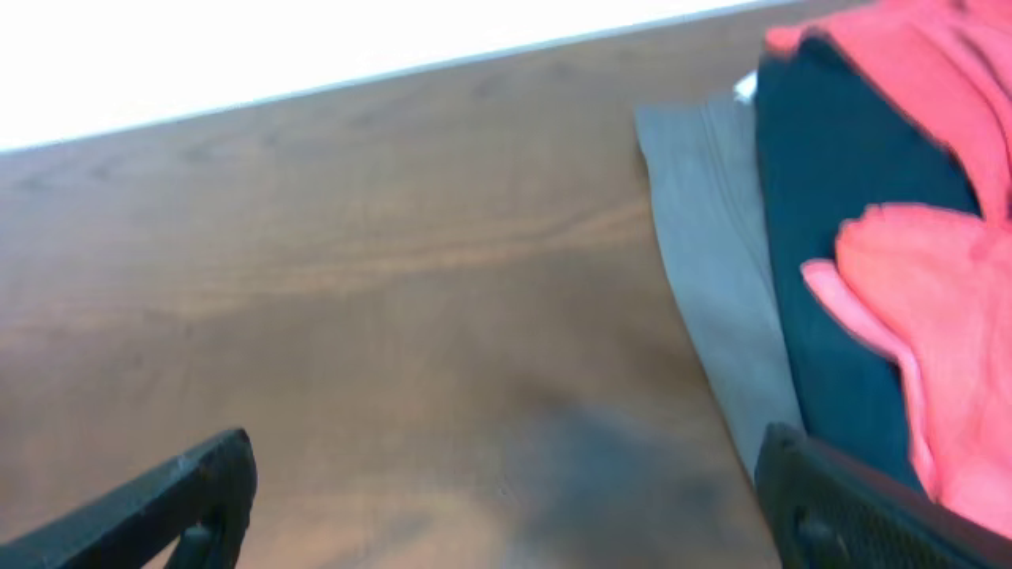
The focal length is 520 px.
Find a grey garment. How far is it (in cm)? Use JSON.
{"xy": [698, 139], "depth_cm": 40.8}
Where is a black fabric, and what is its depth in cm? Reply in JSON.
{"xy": [848, 158], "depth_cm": 34.6}
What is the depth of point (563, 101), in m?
0.52
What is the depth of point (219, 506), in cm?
8.5
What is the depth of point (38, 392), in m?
0.38
